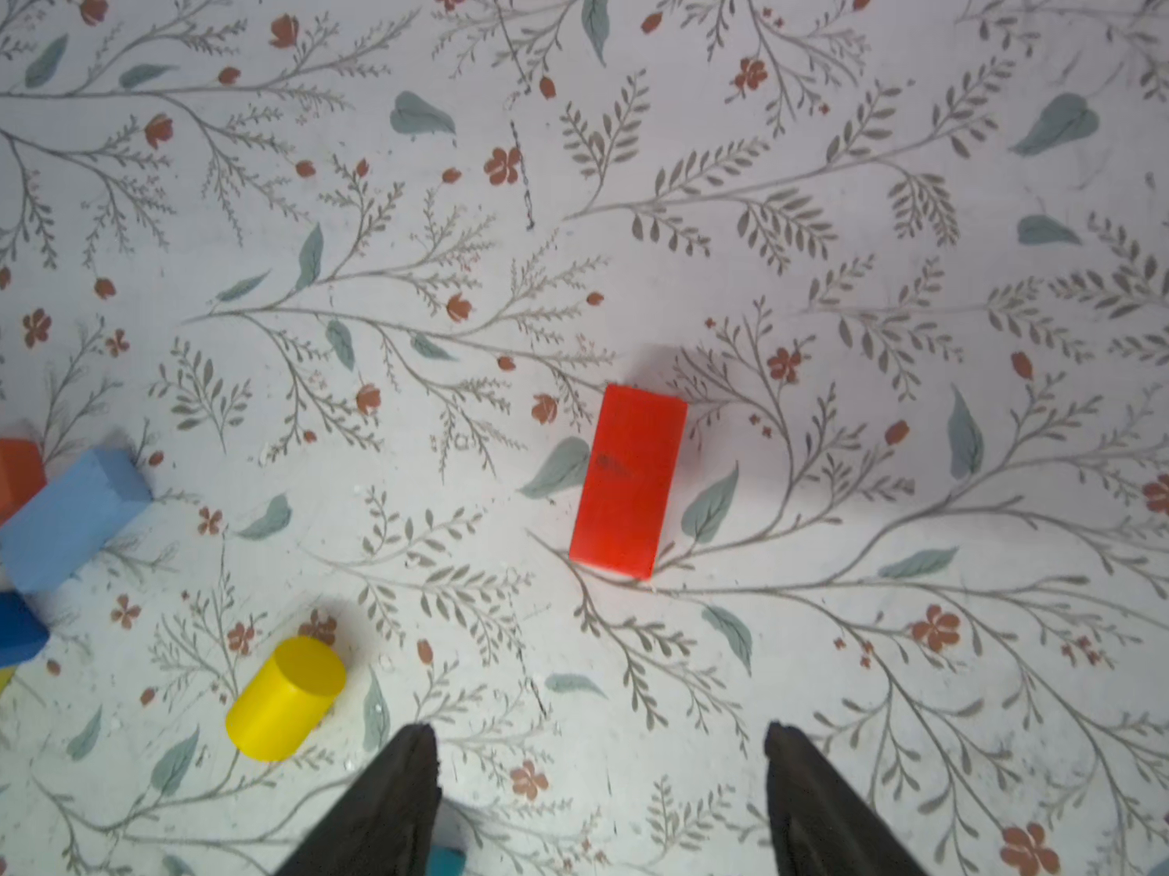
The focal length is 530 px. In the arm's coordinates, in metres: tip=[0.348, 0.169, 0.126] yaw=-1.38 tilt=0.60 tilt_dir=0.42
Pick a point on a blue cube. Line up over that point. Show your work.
Blue cube: at (55, 533)
Spot straight below the gripper: (640, 628)
Error right in the picture ≈ -0.250 m
Error up in the picture ≈ 0.035 m
Picture right, in the arm's axes = (cos(yaw), sin(yaw)) = (cos(-1.38), sin(-1.38)) = (0.190, -0.982)
Picture up, in the arm's axes = (-sin(yaw), cos(yaw)) = (0.982, 0.190)
Move = error right · picture right + error up · picture up = -0.250 · (0.190, -0.982) + 0.035 · (0.982, 0.190) = (-0.013, 0.252) m
Target = tip + move = (0.348, 0.169) + (-0.013, 0.252) = (0.335, 0.421) m
Distance to move = √((-0.013)² + 0.252²) = 0.252 m
Lined up already (within 0.02 m)? 0.252 ≥ 0.02, so no
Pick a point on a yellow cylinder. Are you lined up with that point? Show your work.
Yellow cylinder: at (280, 706)
Spot straight below the gripper: (640, 628)
Error right in the picture ≈ -0.130 m
Error up in the picture ≈ -0.023 m
Picture right, in the arm's axes = (cos(yaw), sin(yaw)) = (cos(-1.38), sin(-1.38)) = (0.190, -0.982)
Picture up, in the arm's axes = (-sin(yaw), cos(yaw)) = (0.982, 0.190)
Move = error right · picture right + error up · picture up = -0.130 · (0.190, -0.982) + (-0.023) · (0.982, 0.190) = (-0.047, 0.123) m
Target = tip + move = (0.348, 0.169) + (-0.047, 0.123) = (0.301, 0.292) m
Distance to move = √((-0.047)² + 0.123²) = 0.132 m
Lined up (within 0.02 m)? 0.132 ≥ 0.02, so no
